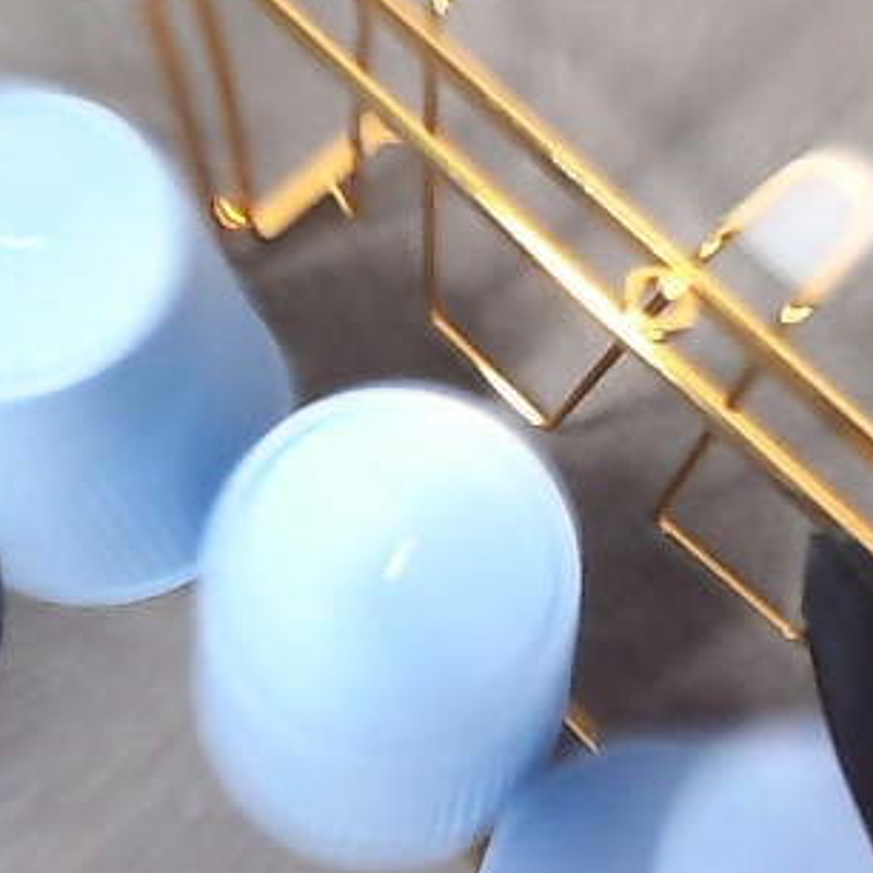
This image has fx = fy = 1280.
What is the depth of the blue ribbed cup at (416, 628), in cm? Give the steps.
Physical span ≈ 5.5 cm
Edge pixels: (197, 620), (573, 634)
Apparent span = sqrt((573 - 197)^2 + (634 - 620)^2) = 376 px
Depth = focal length * physical span / apparent span = 1280 * 5.5 / 376 = 18.7 cm
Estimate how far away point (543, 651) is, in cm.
18.3
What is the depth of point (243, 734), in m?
0.185
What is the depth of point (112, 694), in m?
0.322
